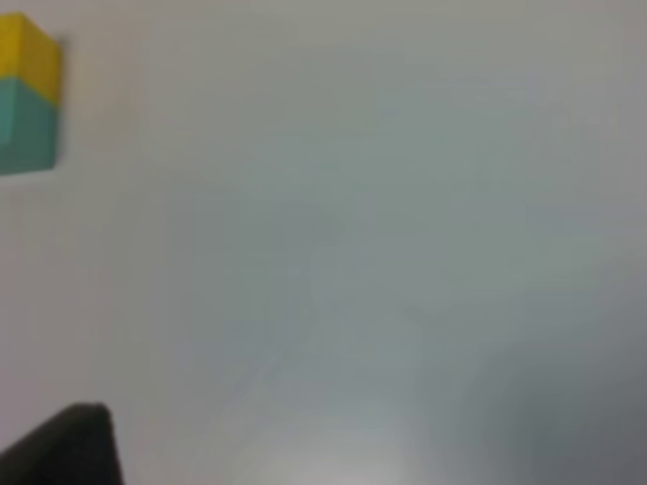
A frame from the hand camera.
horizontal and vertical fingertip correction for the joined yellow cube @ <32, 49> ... 7.2 inches left; 0.9 inches up
